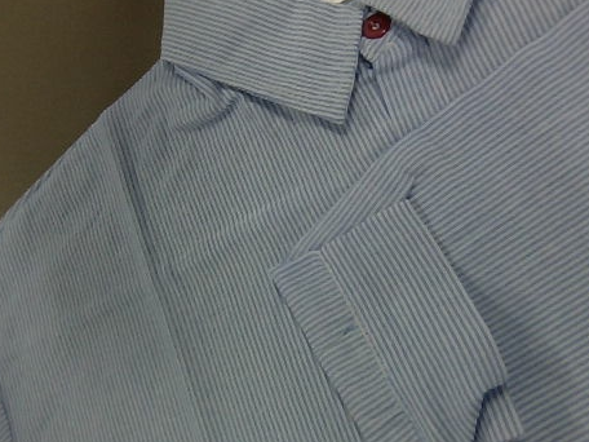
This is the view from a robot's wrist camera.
What distance is pixel [443, 424] from the camera at? (Unit: cm)
21.6 cm
Pixel [411, 303] — depth? (Unit: cm)
23.7 cm
How far is pixel [260, 191] from me, looking through this camera? (Unit: cm)
28.0 cm
Nearer to camera: pixel [504, 397], or pixel [415, 206]?
pixel [504, 397]
